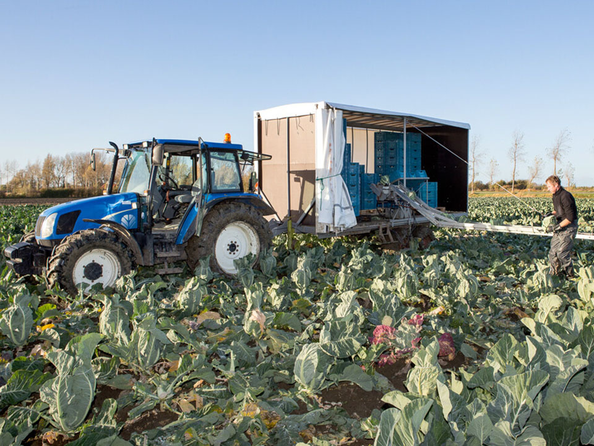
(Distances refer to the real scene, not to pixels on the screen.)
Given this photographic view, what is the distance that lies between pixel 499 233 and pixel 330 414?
10596 millimetres

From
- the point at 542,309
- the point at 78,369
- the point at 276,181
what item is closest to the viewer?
the point at 78,369

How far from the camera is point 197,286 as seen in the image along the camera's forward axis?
469 cm

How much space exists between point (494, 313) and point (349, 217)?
3594 millimetres

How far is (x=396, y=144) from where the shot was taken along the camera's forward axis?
1009cm

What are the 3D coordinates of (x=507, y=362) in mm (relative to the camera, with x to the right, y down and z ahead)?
(1307, 868, 2730)

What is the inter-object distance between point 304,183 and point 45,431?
20.2 feet

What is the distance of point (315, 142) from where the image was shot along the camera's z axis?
7.71 m

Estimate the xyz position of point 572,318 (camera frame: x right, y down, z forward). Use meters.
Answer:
(1.99, 0.69, 3.17)

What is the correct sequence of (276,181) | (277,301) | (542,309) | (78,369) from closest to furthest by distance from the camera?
1. (78,369)
2. (542,309)
3. (277,301)
4. (276,181)

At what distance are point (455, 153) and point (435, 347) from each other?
894 cm

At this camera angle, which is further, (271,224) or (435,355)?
(271,224)

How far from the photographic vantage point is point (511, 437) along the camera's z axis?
6.49 feet

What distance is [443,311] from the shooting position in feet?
15.9

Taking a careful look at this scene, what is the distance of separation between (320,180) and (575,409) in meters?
5.92

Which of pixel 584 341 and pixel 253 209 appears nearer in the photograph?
pixel 584 341

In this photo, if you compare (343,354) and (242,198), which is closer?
(343,354)

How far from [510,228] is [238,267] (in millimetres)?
4785

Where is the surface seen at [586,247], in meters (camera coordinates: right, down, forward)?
(6.31, 0.53, 9.54)

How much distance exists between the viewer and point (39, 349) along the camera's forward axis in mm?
3796

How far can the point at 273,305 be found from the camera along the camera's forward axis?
4.71 m

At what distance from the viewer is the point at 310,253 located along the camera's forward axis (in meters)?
7.27

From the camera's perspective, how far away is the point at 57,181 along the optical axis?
5365 cm
